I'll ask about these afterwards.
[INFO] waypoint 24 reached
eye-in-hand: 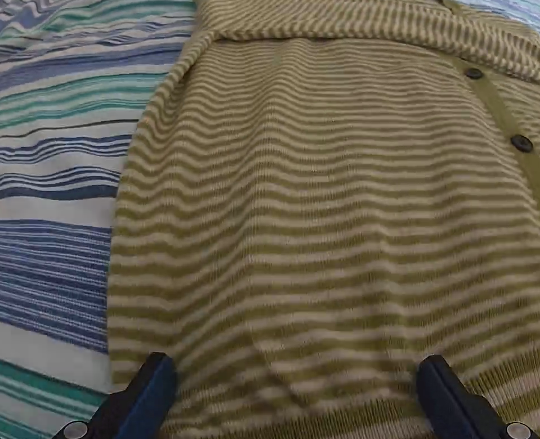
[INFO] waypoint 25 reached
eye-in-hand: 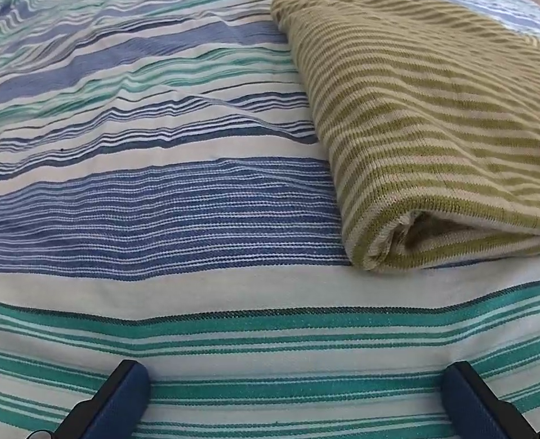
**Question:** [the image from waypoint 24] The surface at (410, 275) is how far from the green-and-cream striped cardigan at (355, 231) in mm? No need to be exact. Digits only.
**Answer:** 25

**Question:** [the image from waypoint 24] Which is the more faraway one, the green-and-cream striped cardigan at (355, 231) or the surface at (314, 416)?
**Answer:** green-and-cream striped cardigan at (355, 231)

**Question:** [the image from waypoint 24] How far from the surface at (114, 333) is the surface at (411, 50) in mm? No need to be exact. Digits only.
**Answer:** 262

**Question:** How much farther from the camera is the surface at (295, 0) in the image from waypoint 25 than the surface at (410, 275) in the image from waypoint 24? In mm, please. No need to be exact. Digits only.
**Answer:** 130

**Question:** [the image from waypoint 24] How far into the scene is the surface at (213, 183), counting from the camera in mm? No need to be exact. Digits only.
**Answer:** 138

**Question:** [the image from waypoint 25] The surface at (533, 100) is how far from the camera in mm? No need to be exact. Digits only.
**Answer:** 140

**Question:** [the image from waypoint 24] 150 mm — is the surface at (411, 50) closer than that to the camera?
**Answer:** no

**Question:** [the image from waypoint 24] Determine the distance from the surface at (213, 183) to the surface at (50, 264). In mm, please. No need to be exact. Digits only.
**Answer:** 75

